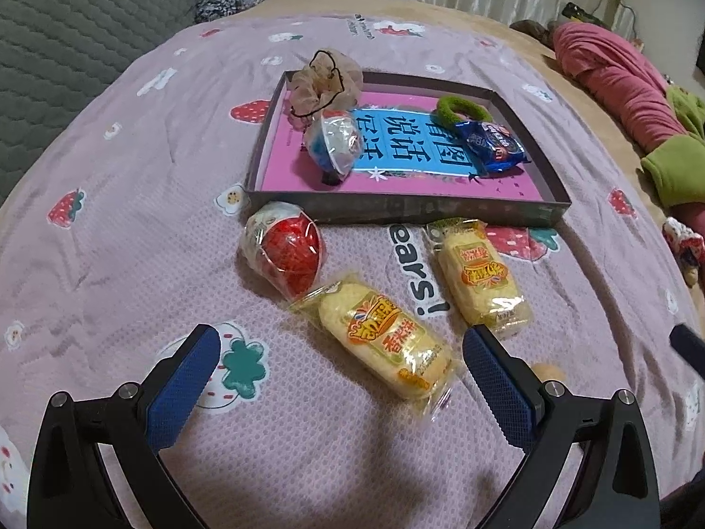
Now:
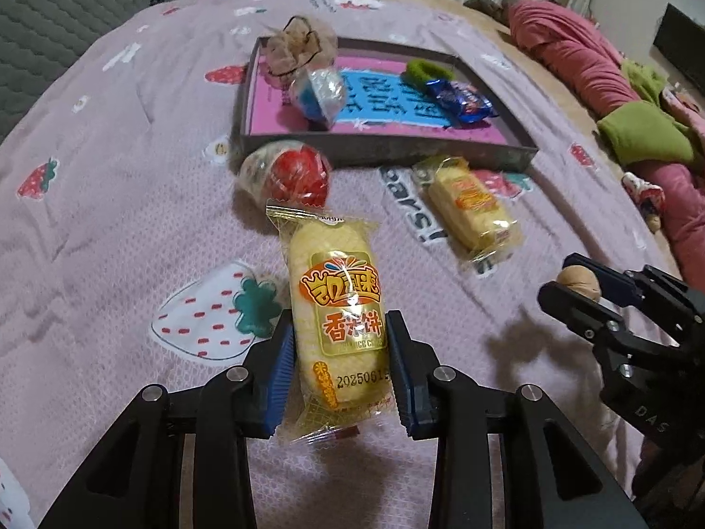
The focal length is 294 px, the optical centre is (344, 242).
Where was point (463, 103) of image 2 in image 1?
[493, 148]
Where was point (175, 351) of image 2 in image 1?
hidden
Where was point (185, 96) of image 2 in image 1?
[209, 135]
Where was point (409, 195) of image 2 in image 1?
[417, 259]
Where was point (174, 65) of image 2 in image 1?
[203, 97]
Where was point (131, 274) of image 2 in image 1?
[139, 317]
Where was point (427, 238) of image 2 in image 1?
[426, 310]
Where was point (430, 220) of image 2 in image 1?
[434, 289]
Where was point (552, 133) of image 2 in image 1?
[591, 176]
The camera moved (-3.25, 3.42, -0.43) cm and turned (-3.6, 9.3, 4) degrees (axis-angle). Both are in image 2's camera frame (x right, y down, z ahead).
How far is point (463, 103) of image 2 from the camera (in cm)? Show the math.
Same point in image 1: (493, 148)
Lens distortion: too large to triangulate
Estimated depth ~ 28.5 cm
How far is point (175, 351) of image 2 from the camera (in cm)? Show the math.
Same point in image 1: hidden, so can't triangulate
Estimated depth ~ 13.0 cm
